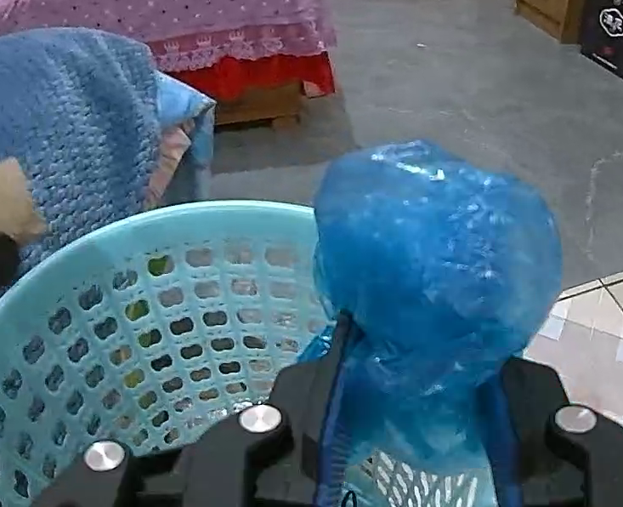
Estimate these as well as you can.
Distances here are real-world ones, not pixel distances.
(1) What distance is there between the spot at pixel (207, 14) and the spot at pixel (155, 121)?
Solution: 605 mm
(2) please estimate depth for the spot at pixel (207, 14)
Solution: 1023 mm
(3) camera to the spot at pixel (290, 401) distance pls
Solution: 88 mm
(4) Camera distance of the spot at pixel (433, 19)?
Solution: 1936 mm
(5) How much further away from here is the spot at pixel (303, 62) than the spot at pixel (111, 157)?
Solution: 649 mm
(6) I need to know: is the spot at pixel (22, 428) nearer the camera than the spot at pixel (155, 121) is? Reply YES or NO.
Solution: YES
